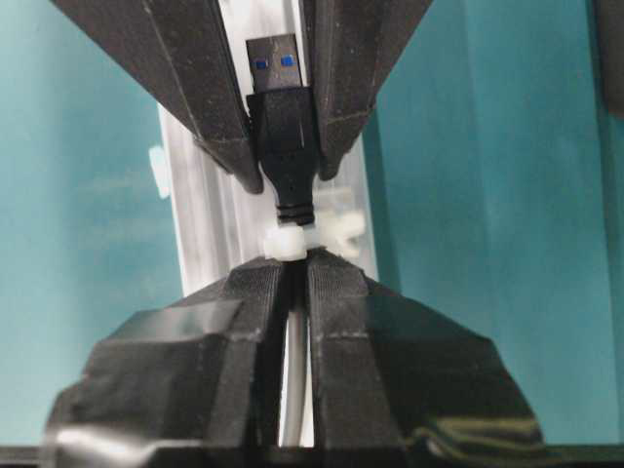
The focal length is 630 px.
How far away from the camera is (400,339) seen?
8.2 centimetres

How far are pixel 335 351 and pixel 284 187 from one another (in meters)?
0.073

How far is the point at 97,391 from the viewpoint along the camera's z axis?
0.229 feet

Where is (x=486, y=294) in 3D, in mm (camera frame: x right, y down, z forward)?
(62, 18, 222)

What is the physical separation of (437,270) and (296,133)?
0.096 metres

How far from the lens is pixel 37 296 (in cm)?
21.9

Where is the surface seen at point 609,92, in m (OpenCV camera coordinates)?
(0.103, -0.051, 0.215)

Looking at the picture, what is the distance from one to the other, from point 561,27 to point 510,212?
6.6 centimetres

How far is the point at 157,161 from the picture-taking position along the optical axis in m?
0.217

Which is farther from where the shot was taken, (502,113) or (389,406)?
(502,113)

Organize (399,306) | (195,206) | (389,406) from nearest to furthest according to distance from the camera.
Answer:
1. (389,406)
2. (399,306)
3. (195,206)

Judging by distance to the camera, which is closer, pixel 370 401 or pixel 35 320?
pixel 370 401

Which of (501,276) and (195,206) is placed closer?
(195,206)

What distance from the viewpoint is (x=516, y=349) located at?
224 millimetres

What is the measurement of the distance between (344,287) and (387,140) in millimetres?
114

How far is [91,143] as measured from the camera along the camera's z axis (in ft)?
0.709

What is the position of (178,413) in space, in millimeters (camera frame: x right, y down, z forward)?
(-13, 18, 66)

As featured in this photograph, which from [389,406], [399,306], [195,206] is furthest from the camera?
[195,206]

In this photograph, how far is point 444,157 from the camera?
21.9 cm

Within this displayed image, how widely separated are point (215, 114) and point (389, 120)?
106 mm

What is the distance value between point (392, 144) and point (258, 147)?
8.3 cm

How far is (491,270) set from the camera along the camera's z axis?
0.222 metres

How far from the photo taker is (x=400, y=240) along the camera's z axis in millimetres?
220
